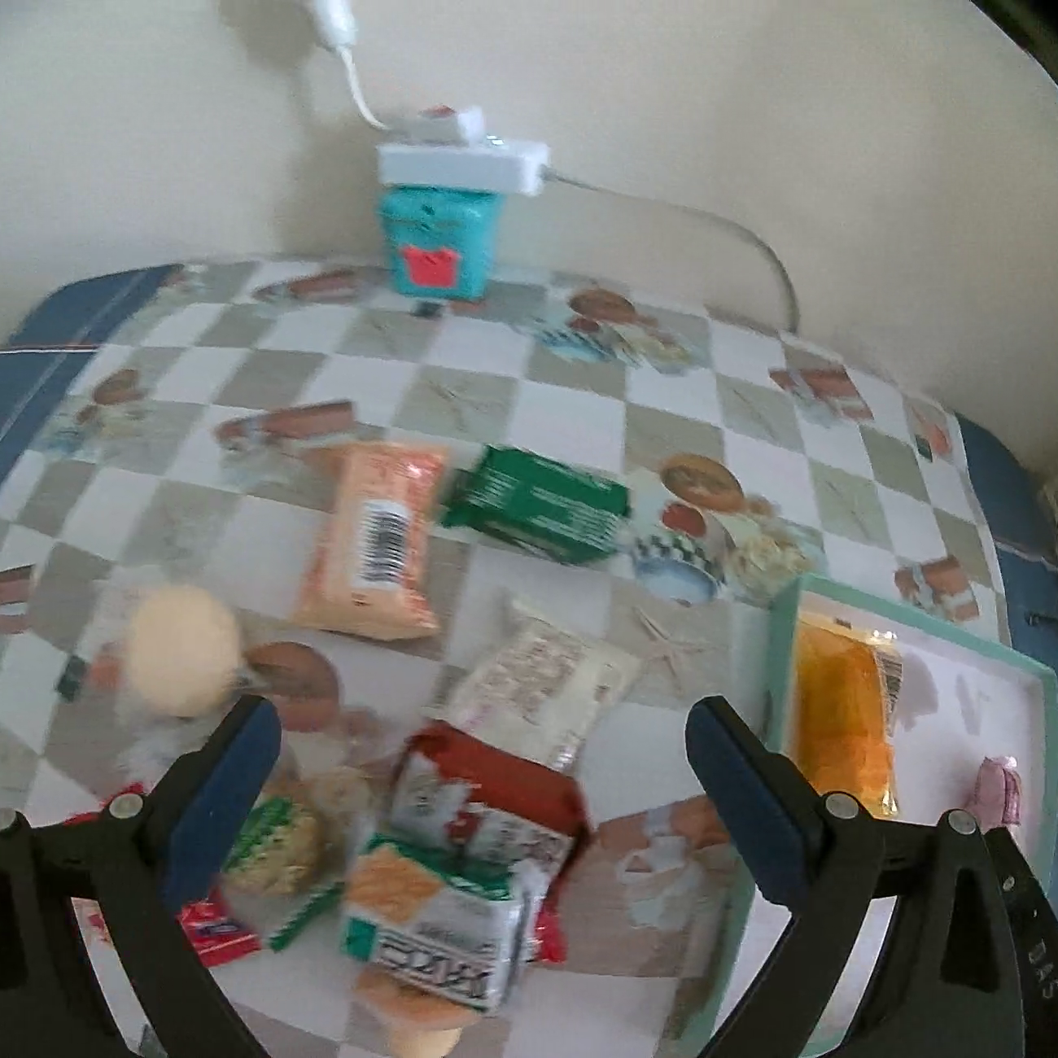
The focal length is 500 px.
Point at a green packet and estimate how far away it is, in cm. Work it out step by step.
Position in the image: (529, 501)
Opposite edges: (524, 548), (552, 461)
Span in pixels = √((552 − 524)² + (548 − 461)²) = 91 px
True span ≈ 4.5 cm
Distance from the camera = focal length × true span ÷ span in pixels = 500 × 4.5 ÷ 91 = 24.7 cm
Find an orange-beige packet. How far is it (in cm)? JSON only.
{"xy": [361, 585], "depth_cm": 19.9}
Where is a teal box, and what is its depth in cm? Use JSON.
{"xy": [439, 233], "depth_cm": 29.1}
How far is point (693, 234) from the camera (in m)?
0.311
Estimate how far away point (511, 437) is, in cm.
27.8
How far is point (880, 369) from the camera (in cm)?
33.7
